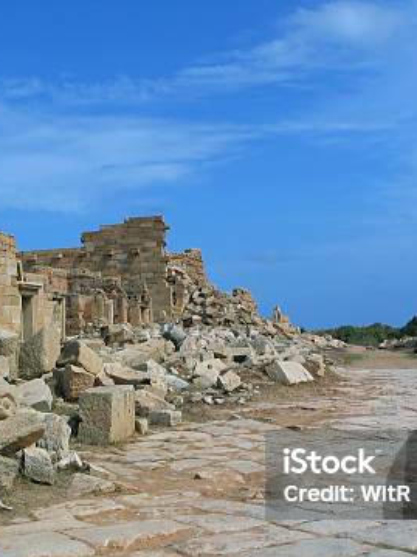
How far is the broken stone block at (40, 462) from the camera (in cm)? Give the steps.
Endpoints: (38, 446), (38, 484)
Real size ~ 31.0 cm
Size in pixels = 484 - 446 = 38 px
Focal length ~ 830 px
Depth = focal length * real size / size in pixels = 830 * 31.0 / 38 = 677.1 cm
